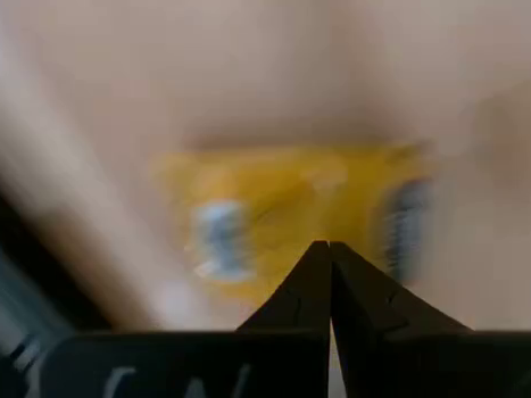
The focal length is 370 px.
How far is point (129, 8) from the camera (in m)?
0.098
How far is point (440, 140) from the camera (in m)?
0.102
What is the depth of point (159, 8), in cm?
9.7
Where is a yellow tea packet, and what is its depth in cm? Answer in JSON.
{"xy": [270, 221], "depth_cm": 11.1}
